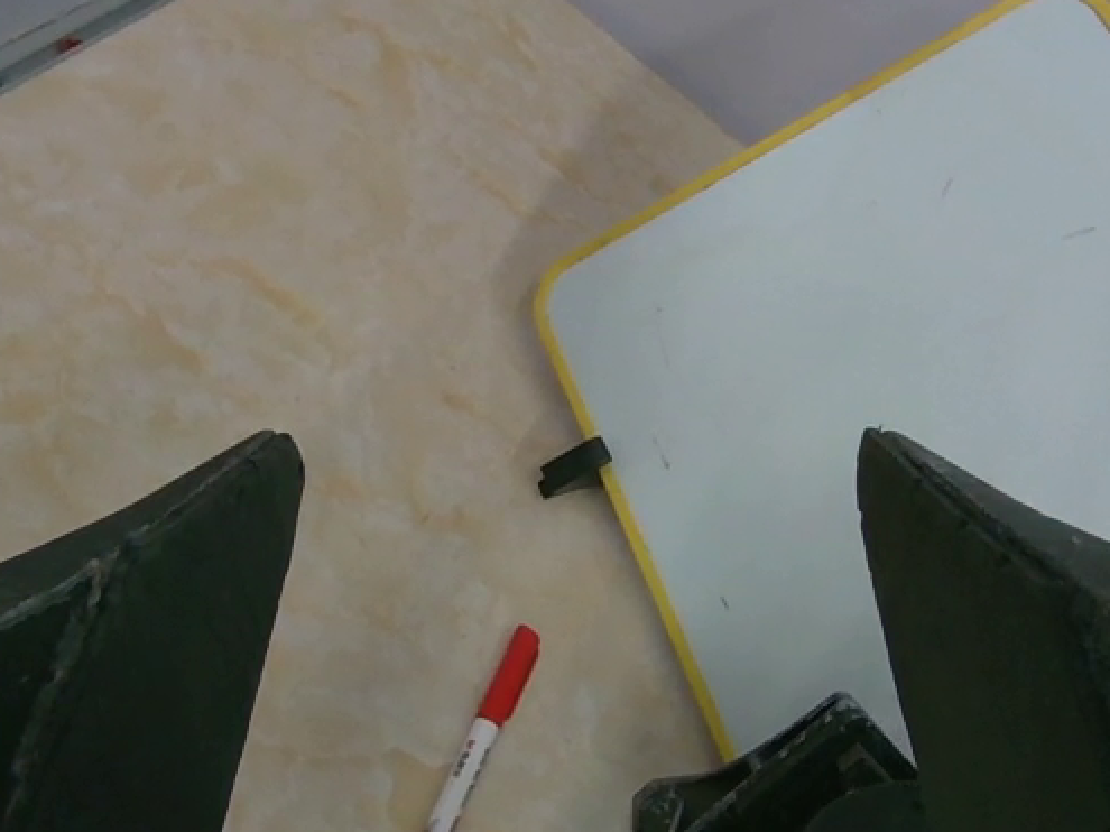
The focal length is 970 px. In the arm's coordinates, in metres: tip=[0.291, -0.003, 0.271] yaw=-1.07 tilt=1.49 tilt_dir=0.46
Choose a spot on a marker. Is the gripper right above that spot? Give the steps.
Marker: at (521, 651)
Where the gripper would land: (228, 759)
Error right in the image ~ 0.106 m
Error up in the image ~ 0.049 m
Image right, in the arm's axes = (cos(yaw), sin(yaw)) = (cos(-1.07), sin(-1.07)) = (0.480, -0.877)
Image up, in the arm's axes = (-sin(yaw), cos(yaw)) = (0.877, 0.480)
Move = error right * image right + error up * image up = 0.106 * (0.480, -0.877) + 0.049 * (0.877, 0.480) = (0.094, -0.069) m
Target = tip + move = (0.291, -0.003) + (0.094, -0.069) = (0.385, -0.072) m
Length of the move = sqrt(0.094**2 + (-0.069)**2) = 0.117 m
Lined up (within 0.02 m)? 0.117 >= 0.02, so no
